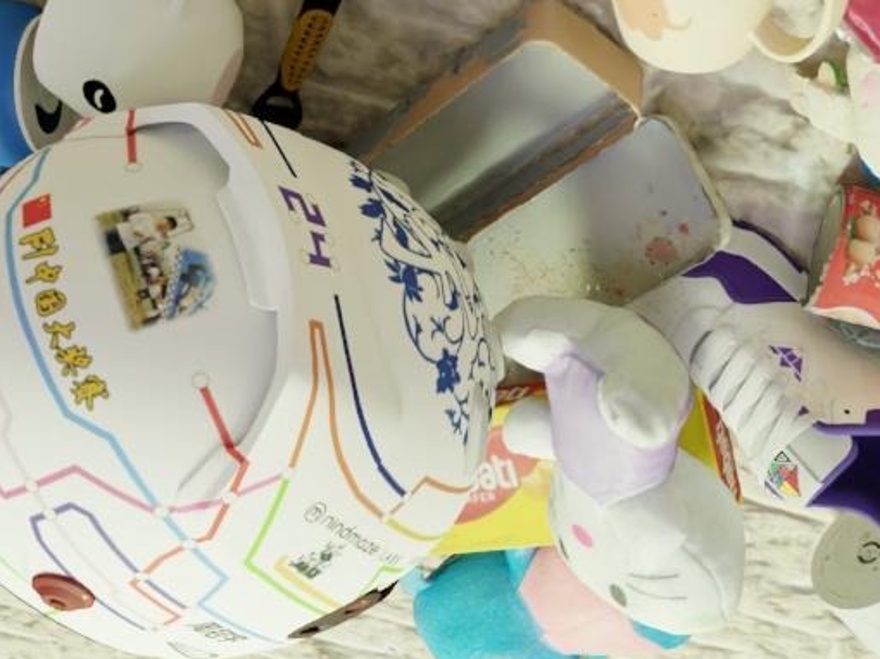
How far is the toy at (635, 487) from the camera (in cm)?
82.3
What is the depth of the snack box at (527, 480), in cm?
94.0
